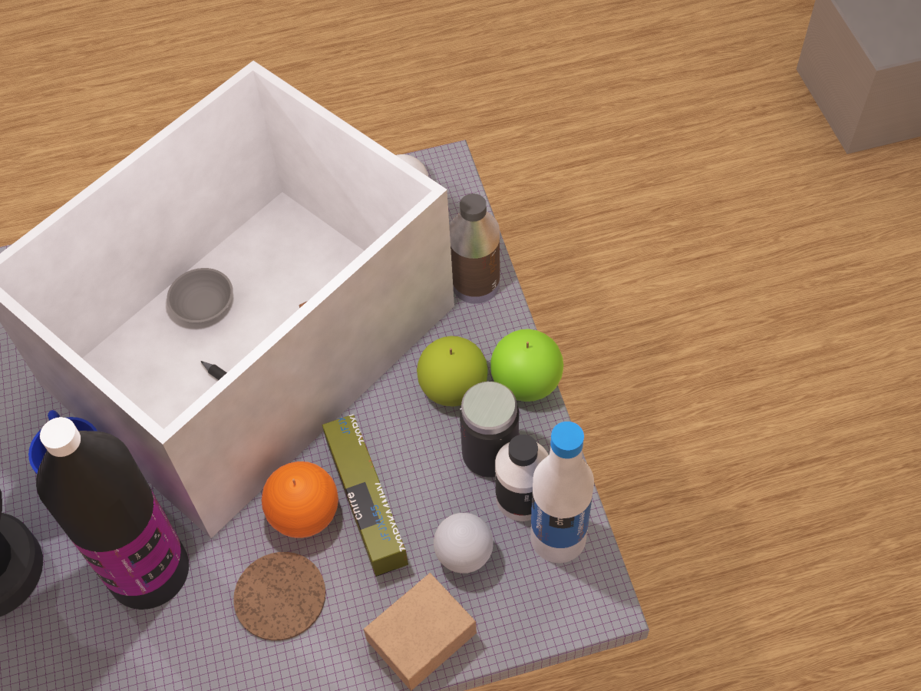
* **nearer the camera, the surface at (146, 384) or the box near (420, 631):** The box near (420, 631)
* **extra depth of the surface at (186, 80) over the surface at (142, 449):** 1.38 m
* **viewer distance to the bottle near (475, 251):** 1.38 m
